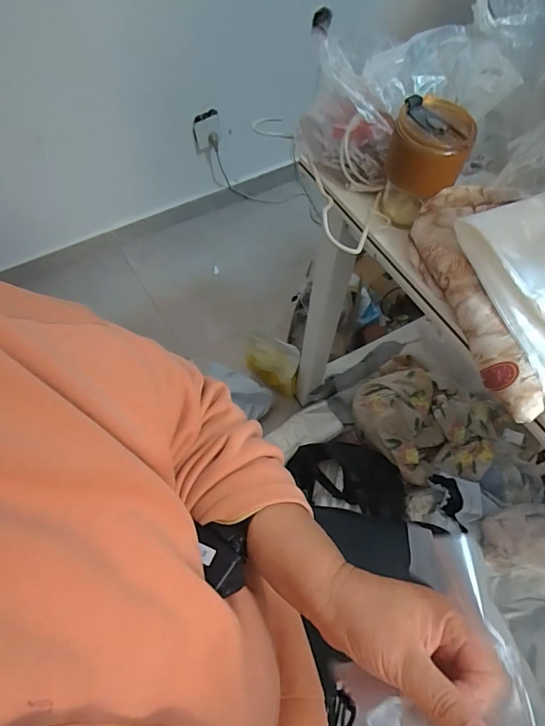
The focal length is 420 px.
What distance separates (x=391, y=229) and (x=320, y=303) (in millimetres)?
636

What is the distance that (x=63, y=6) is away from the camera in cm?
87.3

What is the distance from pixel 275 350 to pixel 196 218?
2.275 ft

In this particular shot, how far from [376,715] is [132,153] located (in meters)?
1.417

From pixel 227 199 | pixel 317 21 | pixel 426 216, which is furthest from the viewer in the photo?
pixel 227 199

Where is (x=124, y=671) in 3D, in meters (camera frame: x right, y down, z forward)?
(-0.082, 0.172, 0.232)

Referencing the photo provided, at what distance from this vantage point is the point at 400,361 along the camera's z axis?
3.668 feet

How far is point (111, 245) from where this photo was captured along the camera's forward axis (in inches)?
53.36

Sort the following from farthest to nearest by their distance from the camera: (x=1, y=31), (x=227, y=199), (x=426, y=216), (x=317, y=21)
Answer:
(x=227, y=199), (x=317, y=21), (x=1, y=31), (x=426, y=216)

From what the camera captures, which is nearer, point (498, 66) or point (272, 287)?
point (498, 66)

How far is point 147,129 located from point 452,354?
42.48 inches

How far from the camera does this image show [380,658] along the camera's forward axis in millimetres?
257

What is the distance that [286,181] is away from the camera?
1.603 metres

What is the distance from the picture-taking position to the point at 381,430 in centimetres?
101.0

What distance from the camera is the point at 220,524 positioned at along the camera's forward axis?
34.0 centimetres

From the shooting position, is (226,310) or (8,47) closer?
(8,47)

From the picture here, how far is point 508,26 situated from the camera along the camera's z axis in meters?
0.359

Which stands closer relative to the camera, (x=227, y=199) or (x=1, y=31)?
(x=1, y=31)

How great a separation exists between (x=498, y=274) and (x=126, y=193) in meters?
1.278

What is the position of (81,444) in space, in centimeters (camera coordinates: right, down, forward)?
(-10.6, 4.5, 23.1)

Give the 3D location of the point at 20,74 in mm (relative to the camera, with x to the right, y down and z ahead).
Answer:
(-611, -701, 1014)

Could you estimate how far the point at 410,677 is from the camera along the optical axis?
24.9cm

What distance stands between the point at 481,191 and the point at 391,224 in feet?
0.344
